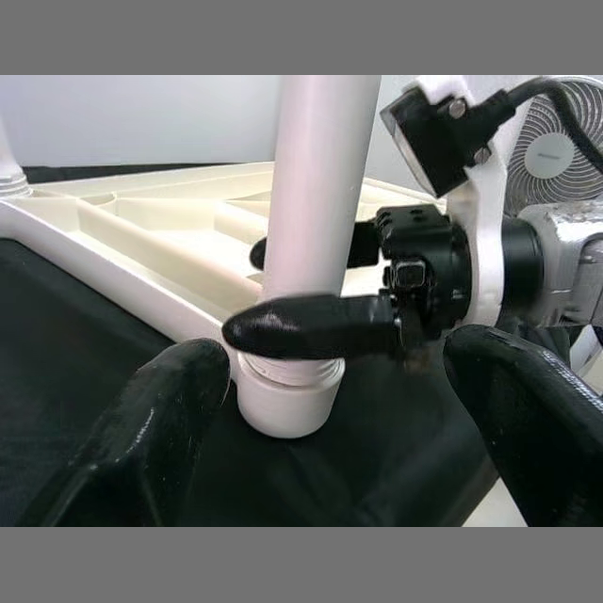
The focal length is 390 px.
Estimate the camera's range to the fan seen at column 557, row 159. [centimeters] 62.0
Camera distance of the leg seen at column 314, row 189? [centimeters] 14.6
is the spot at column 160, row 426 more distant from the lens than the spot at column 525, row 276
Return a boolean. false
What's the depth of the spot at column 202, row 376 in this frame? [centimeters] 8.3
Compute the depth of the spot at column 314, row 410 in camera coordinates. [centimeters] 18.7
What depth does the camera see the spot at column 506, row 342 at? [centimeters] 8.0
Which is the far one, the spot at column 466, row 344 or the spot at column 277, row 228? spot at column 277, row 228
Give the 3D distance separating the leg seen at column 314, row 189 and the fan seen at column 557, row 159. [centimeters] 65.4
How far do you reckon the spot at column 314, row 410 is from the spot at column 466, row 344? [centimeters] 11.2
